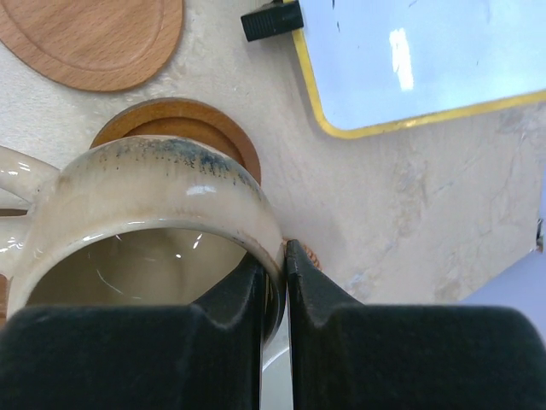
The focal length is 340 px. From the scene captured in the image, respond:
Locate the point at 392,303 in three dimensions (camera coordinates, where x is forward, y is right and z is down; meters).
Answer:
(0.379, 0.129, 0.107)

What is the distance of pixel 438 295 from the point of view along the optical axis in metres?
0.411

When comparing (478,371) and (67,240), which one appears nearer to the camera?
(478,371)

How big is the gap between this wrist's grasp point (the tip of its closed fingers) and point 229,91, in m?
0.110

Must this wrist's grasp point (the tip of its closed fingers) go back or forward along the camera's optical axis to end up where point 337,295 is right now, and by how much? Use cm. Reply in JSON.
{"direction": "back", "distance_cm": 6.4}

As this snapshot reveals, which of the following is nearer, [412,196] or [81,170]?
[81,170]

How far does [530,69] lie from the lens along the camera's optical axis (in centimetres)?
17.6

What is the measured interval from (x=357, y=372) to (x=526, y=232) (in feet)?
1.646

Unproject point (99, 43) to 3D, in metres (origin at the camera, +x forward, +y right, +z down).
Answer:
(0.167, -0.090, -0.083)

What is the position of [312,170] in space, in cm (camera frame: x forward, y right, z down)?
(25.7, 2.6, -3.0)

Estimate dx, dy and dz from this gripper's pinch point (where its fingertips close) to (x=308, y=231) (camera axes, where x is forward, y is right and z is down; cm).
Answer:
(13.4, 2.6, 0.2)

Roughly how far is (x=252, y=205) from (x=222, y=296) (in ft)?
0.138

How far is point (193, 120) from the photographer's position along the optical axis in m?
0.199

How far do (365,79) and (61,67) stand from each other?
16.1 centimetres

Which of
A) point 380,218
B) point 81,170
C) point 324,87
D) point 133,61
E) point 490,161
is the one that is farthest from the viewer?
point 490,161

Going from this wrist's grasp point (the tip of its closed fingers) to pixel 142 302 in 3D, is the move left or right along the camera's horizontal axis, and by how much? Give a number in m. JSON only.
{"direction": "left", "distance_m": 0.066}

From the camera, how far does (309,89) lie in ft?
0.657

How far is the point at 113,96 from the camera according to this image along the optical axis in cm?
18.5

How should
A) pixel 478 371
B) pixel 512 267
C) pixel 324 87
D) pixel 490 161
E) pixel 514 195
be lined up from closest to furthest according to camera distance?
pixel 478 371, pixel 324 87, pixel 490 161, pixel 514 195, pixel 512 267

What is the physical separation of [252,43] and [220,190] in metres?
0.128

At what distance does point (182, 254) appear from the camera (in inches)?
7.24

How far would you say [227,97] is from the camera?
0.209 meters

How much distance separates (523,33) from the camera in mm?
166

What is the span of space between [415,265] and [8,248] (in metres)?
0.355

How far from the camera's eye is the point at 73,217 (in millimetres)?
93

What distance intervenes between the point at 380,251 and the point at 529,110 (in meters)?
0.200

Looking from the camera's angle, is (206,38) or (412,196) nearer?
(206,38)
